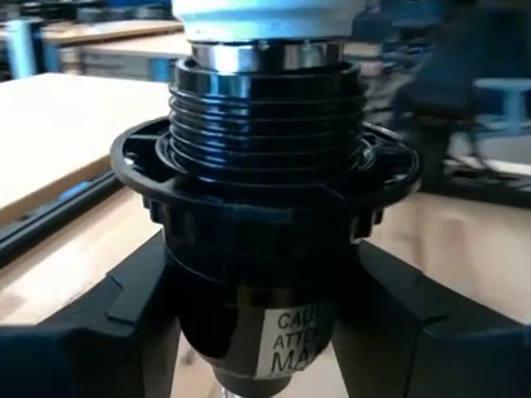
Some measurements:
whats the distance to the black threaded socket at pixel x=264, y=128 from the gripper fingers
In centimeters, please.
4.8 cm
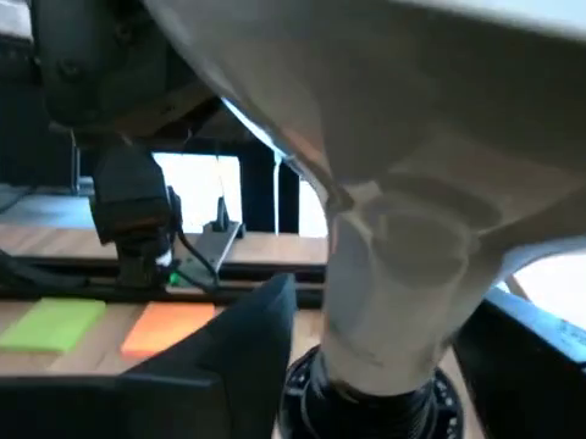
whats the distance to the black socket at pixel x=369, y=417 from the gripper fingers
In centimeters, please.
3.4 cm
